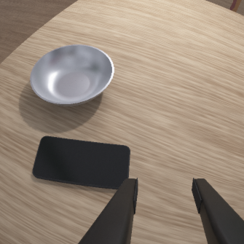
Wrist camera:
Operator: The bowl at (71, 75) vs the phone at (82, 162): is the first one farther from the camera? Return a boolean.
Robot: True
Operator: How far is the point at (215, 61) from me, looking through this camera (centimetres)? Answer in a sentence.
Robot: From where the picture was taken, the point at (215, 61) is about 45.3 centimetres away.
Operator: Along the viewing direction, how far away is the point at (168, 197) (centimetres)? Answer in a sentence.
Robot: The range from the camera to the point at (168, 197) is 27.6 centimetres.
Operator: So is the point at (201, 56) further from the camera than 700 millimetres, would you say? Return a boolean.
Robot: False
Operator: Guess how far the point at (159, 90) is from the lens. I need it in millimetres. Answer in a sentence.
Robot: The z-distance from the camera to the point at (159, 90) is 385 millimetres.
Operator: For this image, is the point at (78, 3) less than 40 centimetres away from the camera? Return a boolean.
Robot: False
